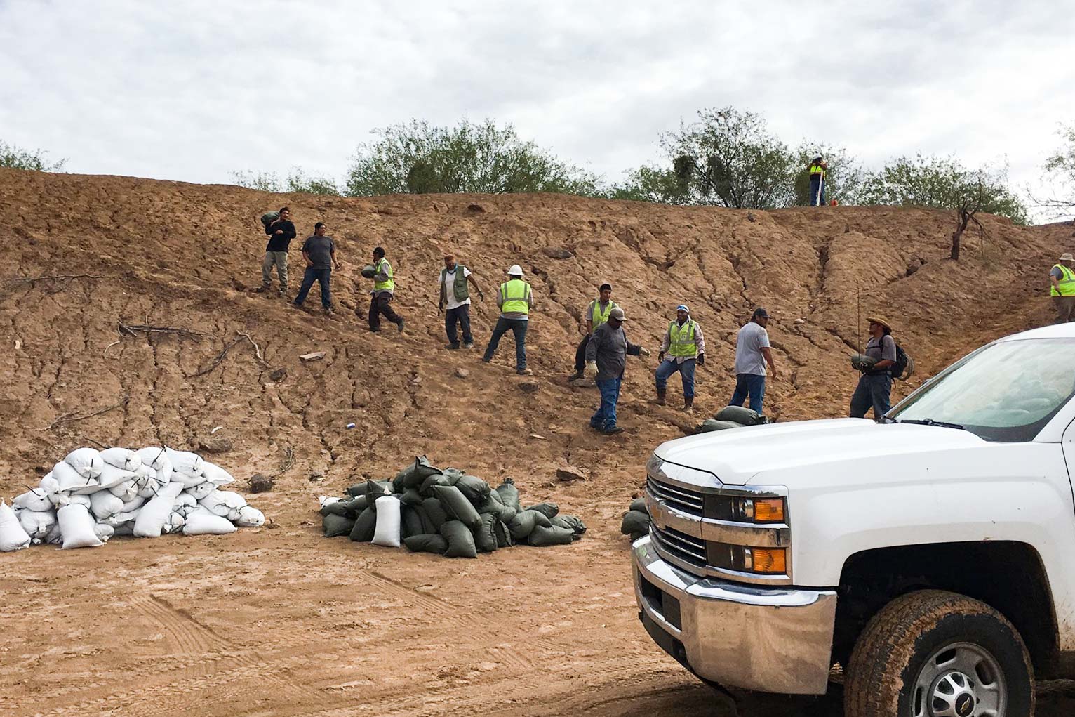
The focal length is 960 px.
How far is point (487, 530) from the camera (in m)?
9.406
